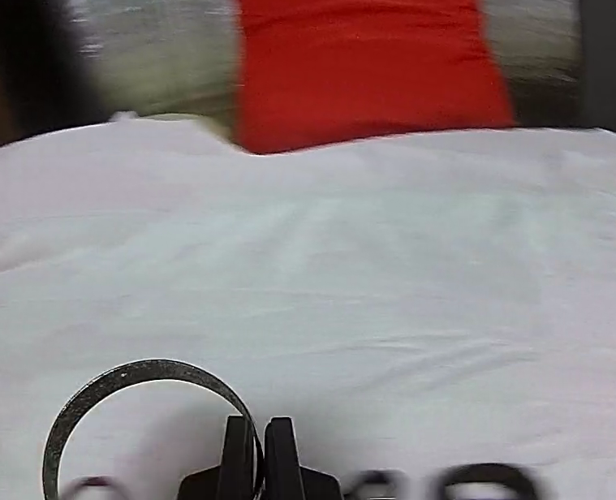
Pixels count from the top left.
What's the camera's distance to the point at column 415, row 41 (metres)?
~0.673 metres.

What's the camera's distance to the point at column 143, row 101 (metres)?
~0.974 metres.

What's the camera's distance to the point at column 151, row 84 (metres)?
~0.950 metres.

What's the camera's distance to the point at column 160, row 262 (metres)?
~0.422 metres.

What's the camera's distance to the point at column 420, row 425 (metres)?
~0.230 metres.

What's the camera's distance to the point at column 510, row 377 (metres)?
~0.246 metres.

